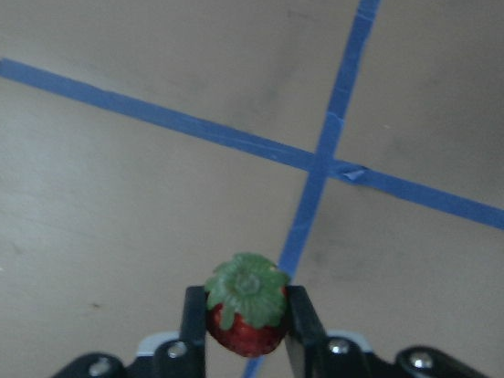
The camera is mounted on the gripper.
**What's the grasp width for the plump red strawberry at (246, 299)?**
1.0 inches

